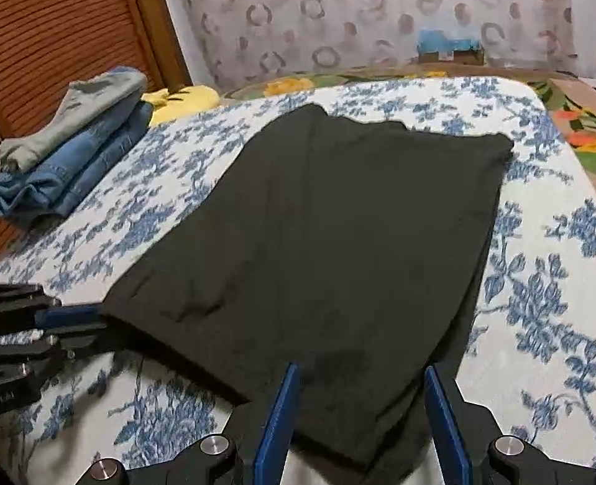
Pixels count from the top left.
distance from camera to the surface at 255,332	19 cm.
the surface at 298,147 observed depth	32 cm.
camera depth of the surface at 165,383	20 cm.
